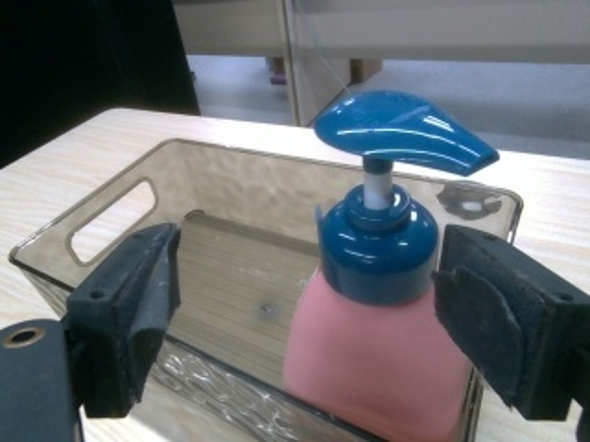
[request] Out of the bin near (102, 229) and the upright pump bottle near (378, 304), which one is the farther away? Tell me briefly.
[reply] The bin sits farther back.
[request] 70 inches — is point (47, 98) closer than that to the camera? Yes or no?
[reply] Yes
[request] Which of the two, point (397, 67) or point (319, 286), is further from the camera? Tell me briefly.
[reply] Farther: point (397, 67)
